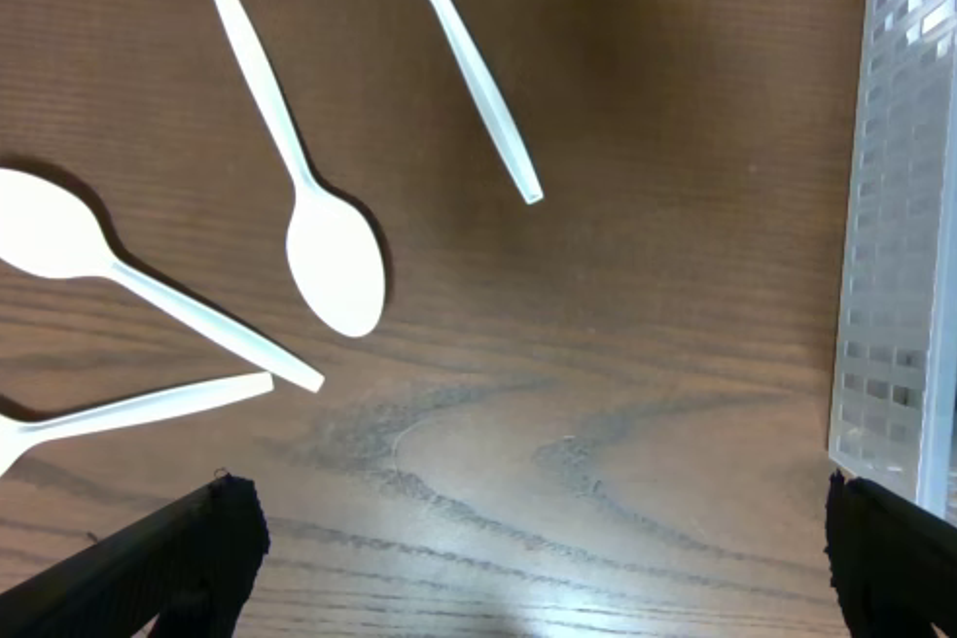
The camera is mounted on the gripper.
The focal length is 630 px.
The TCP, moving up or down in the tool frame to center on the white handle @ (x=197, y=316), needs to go 6 cm down.
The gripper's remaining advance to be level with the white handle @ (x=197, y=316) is 17 cm.
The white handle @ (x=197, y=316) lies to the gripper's left.
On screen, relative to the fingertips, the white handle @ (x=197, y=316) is higher.
